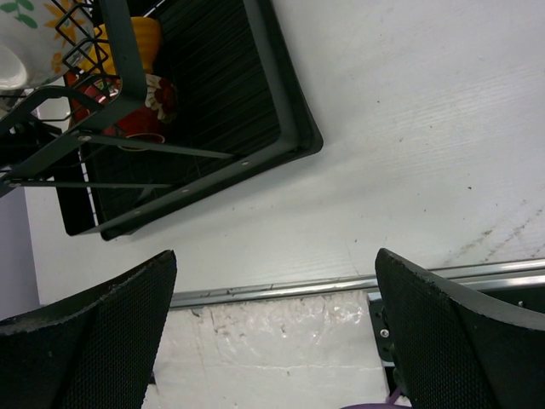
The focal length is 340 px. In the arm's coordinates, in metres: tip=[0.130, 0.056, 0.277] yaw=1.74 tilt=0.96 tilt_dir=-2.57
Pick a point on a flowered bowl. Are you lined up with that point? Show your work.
Flowered bowl: at (32, 47)
Where the gripper would land if lowered straight down: (392, 220)
Gap right in the picture ~ -0.173 m
Gap up in the picture ~ 0.123 m
Picture right, in the arm's axes = (cos(yaw), sin(yaw)) = (cos(1.74), sin(1.74)) = (-0.168, 0.986)
Picture up, in the arm's axes = (-sin(yaw), cos(yaw)) = (-0.986, -0.168)
Move = gap right * picture right + gap up * picture up = -0.173 * (-0.168, 0.986) + 0.123 * (-0.986, -0.168) = (-0.092, -0.191) m
Goal = tip + move = (0.130, 0.056) + (-0.092, -0.191) = (0.038, -0.135) m
Length of the move = sqrt((-0.092)**2 + (-0.191)**2) = 0.212 m
Lined up (within 0.02 m)? 0.212 >= 0.02, so no
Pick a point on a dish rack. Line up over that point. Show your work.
Dish rack: at (244, 123)
Where the gripper would land if lowered straight down: (392, 220)
Gap right in the picture ~ -0.182 m
Gap up in the picture ~ 0.124 m
Picture right, in the arm's axes = (cos(yaw), sin(yaw)) = (cos(1.74), sin(1.74)) = (-0.168, 0.986)
Picture up, in the arm's axes = (-sin(yaw), cos(yaw)) = (-0.986, -0.168)
Move = gap right * picture right + gap up * picture up = -0.182 * (-0.168, 0.986) + 0.124 * (-0.986, -0.168) = (-0.092, -0.200) m
Goal = tip + move = (0.130, 0.056) + (-0.092, -0.200) = (0.038, -0.144) m
Length of the move = sqrt((-0.092)**2 + (-0.200)**2) = 0.220 m
Lined up before moving (within 0.02 m)? 0.220 >= 0.02, so no
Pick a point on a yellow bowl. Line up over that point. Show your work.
Yellow bowl: at (146, 27)
Where the gripper would land if lowered straight down: (392, 220)
Gap right in the picture ~ -0.288 m
Gap up in the picture ~ 0.246 m
Picture right, in the arm's axes = (cos(yaw), sin(yaw)) = (cos(1.74), sin(1.74)) = (-0.168, 0.986)
Picture up, in the arm's axes = (-sin(yaw), cos(yaw)) = (-0.986, -0.168)
Move = gap right * picture right + gap up * picture up = -0.288 * (-0.168, 0.986) + 0.246 * (-0.986, -0.168) = (-0.194, -0.325) m
Goal = tip + move = (0.130, 0.056) + (-0.194, -0.325) = (-0.064, -0.269) m
Length of the move = sqrt((-0.194)**2 + (-0.325)**2) = 0.378 m
Lined up before moving (within 0.02 m)? 0.378 >= 0.02, so no
